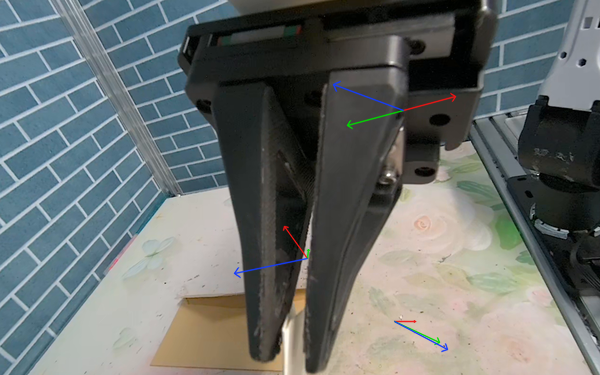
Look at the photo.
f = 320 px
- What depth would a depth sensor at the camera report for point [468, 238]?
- 43.6 centimeters
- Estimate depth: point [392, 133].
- 8.9 centimeters
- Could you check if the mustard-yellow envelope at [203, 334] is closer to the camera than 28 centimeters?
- nope
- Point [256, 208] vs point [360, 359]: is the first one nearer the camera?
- yep
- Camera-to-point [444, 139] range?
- 12.6 centimeters
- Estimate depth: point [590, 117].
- 30.9 centimeters
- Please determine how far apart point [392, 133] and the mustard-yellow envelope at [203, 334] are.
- 42.5 centimeters
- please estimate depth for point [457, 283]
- 38.5 centimeters
